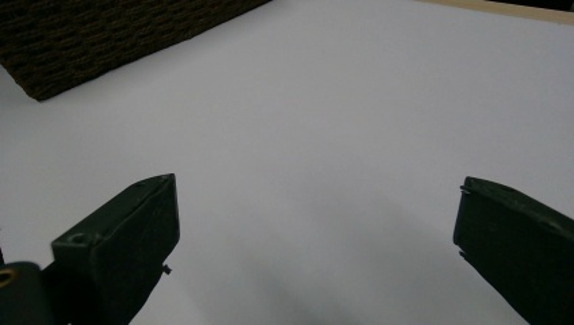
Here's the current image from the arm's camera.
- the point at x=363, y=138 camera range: 22.9 cm
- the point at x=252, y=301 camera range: 15.6 cm
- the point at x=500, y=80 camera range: 25.7 cm
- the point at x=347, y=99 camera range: 26.5 cm
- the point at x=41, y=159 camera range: 25.8 cm
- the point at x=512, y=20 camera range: 32.5 cm
